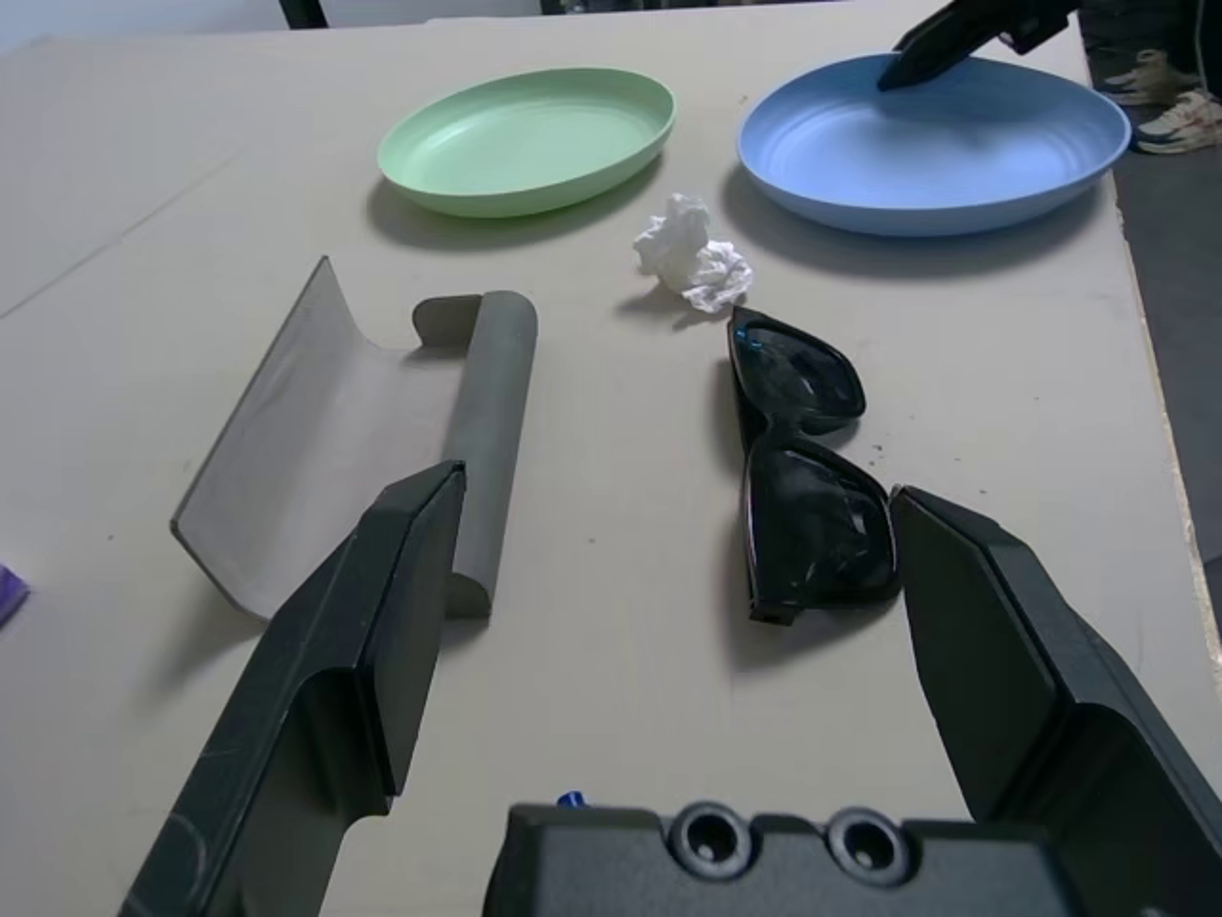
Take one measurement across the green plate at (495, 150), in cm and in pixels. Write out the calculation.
True size: about 18.8 cm
Endpoints: (388, 178), (675, 106)
Size in the image = sqrt((675 - 388)^2 + (178 - 106)^2) = 296 px
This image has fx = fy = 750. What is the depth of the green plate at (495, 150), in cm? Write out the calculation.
Depth = focal length * true size / size in the image = 750 * 18.8 / 296 = 47.6 cm
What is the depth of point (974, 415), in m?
0.286
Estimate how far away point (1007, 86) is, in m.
0.441
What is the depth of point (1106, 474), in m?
0.258
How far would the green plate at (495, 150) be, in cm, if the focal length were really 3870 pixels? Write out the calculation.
Depth = focal length * true size / size in the image = 3870 * 18.8 / 296 = 245.8 cm
